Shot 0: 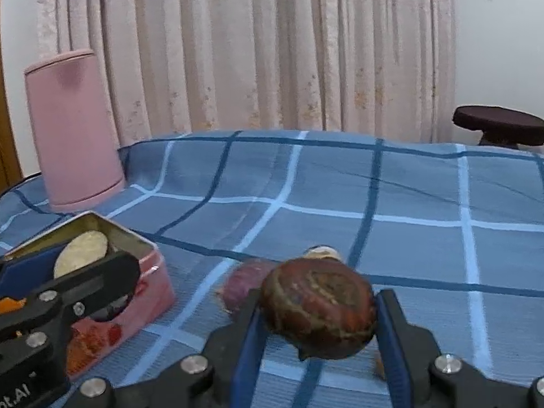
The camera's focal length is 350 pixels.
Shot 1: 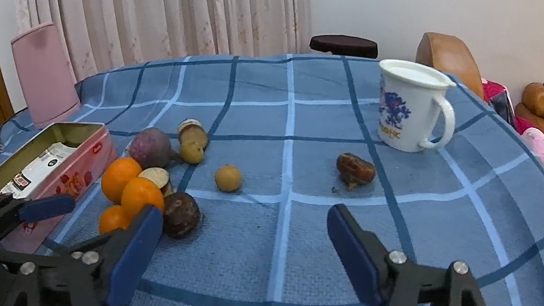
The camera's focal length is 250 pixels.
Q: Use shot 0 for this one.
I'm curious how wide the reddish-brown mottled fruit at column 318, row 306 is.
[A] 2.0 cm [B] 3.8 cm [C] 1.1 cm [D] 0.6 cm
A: [B]
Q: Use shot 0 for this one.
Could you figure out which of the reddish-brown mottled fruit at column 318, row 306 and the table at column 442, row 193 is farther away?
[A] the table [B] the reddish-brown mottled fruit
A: [A]
